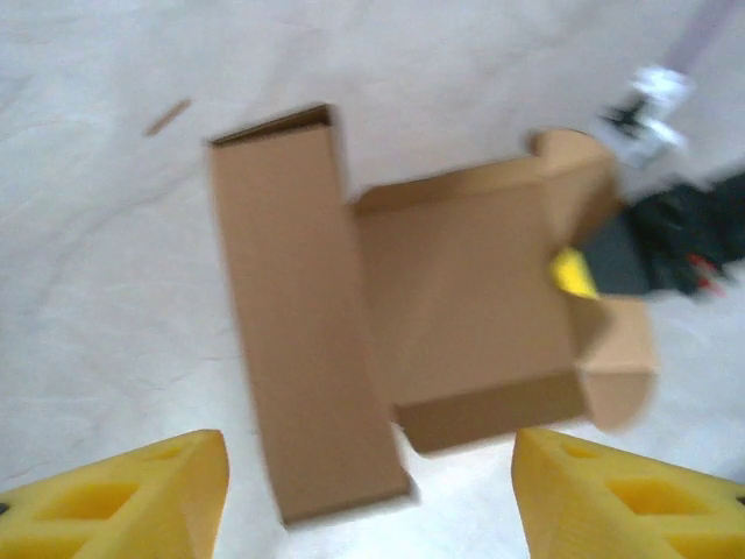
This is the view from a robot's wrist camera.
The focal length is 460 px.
> Pulling the small wooden stick seen at (182, 105) toward the side edge of the photo it's closest to: right or left?
left
> If the small wooden stick seen at (182, 105) were shoved to the left across the picture, would it head toward the middle or the edge?
the edge
